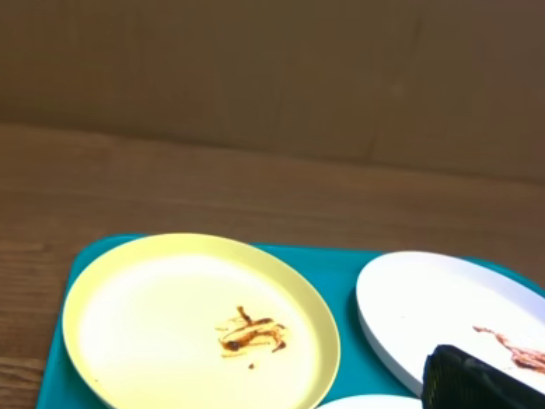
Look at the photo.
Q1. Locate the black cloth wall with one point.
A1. This photo doesn't show any black cloth wall.

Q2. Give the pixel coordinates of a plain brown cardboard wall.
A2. (203, 48)

